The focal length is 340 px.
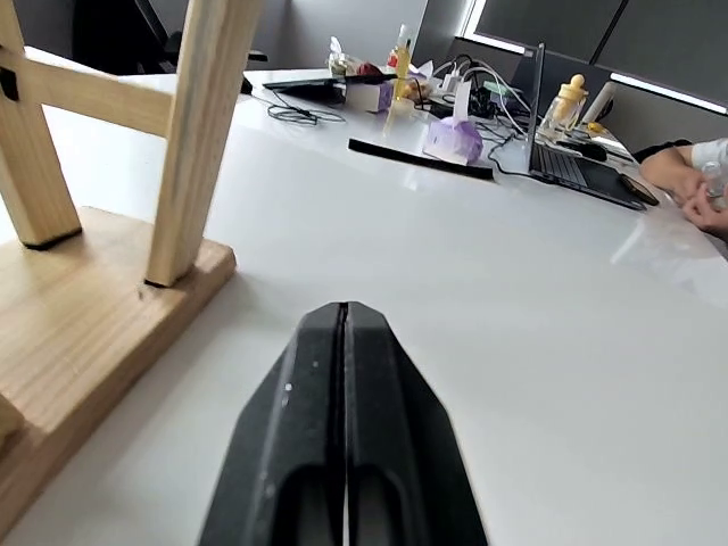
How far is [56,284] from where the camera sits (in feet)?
0.636

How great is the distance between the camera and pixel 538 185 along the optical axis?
0.616 metres

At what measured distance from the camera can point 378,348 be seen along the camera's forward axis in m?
0.070

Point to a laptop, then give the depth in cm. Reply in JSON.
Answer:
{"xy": [569, 159], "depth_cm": 78.2}

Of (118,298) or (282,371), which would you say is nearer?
(282,371)

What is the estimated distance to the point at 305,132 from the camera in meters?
0.575

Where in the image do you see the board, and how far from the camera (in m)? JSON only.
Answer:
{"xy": [68, 308], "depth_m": 0.182}

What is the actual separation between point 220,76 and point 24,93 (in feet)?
0.381

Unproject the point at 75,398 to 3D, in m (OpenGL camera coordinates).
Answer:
(-0.121, -0.045, -0.148)

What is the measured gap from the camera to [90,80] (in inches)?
6.81

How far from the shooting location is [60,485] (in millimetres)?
141

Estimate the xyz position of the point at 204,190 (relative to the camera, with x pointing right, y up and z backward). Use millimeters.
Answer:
(-85, 57, -193)

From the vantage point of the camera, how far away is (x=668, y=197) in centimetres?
77.5

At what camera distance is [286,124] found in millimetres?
585

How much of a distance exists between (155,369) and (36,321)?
0.060 m

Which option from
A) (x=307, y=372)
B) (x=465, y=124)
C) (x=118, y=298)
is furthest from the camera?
(x=465, y=124)

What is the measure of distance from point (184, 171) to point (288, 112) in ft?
1.768

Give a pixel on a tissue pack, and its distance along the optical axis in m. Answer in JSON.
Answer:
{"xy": [455, 139], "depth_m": 0.635}

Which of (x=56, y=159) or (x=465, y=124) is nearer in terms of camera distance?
(x=56, y=159)
